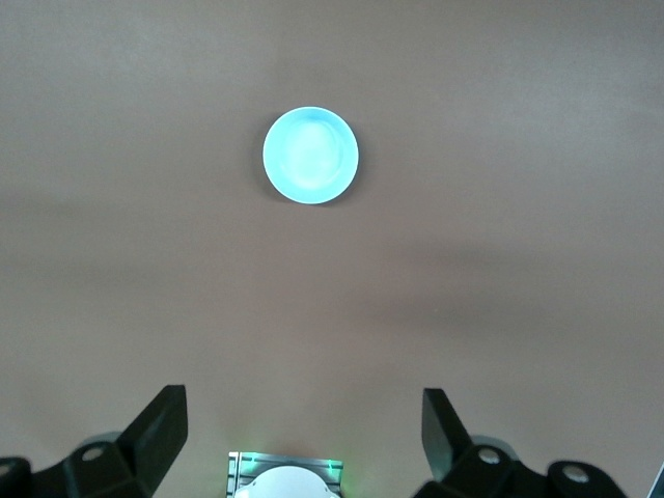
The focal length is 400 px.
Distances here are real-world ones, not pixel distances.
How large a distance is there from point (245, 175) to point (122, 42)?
22.2 centimetres

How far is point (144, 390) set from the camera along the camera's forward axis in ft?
2.10

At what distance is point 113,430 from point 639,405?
89.2cm

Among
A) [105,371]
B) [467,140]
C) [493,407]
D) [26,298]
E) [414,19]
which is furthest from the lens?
[493,407]

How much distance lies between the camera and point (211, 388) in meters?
0.64

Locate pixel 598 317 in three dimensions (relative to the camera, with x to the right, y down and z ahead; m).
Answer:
(0.420, 0.108, 0.635)

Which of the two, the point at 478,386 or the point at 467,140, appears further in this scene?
the point at 478,386

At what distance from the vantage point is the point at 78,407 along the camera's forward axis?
64.5cm

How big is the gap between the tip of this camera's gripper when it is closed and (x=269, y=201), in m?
0.43

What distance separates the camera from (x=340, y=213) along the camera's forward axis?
1.883ft

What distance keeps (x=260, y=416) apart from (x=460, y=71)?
602mm

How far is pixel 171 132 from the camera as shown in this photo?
1.752 ft

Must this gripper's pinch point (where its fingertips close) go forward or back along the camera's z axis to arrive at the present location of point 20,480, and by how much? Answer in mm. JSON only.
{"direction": "back", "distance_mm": 66}

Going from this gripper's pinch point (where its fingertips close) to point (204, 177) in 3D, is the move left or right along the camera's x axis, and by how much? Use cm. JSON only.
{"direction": "left", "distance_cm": 16.8}

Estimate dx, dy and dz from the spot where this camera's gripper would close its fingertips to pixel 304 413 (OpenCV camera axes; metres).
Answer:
(-0.039, 0.210, 0.500)

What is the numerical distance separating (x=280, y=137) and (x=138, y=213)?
228 mm

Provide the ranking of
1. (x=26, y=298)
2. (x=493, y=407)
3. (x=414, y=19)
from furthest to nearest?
(x=493, y=407), (x=26, y=298), (x=414, y=19)

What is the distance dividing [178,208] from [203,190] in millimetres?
44

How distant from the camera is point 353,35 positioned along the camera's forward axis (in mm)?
510

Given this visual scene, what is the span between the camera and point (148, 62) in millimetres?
509

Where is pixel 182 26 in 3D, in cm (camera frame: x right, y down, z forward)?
(-19.2, -28.2, 49.9)

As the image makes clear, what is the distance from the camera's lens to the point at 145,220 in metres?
0.56

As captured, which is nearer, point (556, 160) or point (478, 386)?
point (556, 160)

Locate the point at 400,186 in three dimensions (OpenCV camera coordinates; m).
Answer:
(0.093, -0.091, 0.566)

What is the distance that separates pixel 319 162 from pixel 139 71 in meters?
0.26

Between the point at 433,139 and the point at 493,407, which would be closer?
the point at 433,139

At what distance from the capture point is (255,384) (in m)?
0.65
